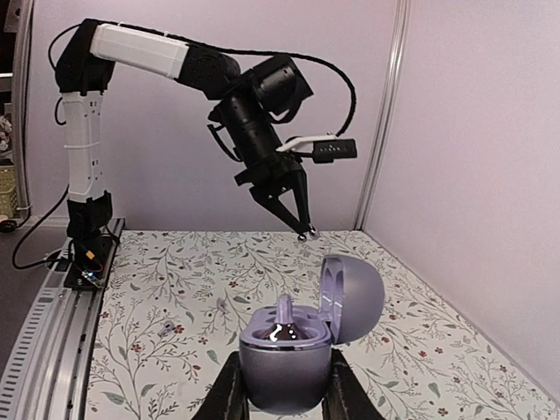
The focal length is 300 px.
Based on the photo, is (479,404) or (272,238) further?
(272,238)

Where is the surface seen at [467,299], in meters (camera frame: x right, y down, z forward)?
(0.426, 0.204, 0.572)

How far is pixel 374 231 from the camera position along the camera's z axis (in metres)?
0.918

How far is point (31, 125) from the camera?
0.556 meters

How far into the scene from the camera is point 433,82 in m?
0.676

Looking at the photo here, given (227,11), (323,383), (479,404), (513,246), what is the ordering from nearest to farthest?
(323,383) → (479,404) → (513,246) → (227,11)

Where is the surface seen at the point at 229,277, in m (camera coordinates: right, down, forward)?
(-0.102, 0.137, 0.595)

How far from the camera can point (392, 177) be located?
2.788 feet

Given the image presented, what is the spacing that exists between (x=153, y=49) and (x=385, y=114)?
713mm

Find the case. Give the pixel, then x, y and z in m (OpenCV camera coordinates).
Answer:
(284, 379), at (0.001, 0.045, 0.071)

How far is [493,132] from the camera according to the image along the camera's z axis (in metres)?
0.521

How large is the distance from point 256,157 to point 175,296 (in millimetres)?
306

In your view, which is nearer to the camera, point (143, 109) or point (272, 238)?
point (143, 109)

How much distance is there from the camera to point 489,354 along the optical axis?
17.29 inches

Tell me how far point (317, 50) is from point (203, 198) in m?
0.508

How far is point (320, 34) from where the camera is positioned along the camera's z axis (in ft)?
2.342

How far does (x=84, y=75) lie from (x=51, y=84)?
12.33 inches

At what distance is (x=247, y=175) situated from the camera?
0.356 m
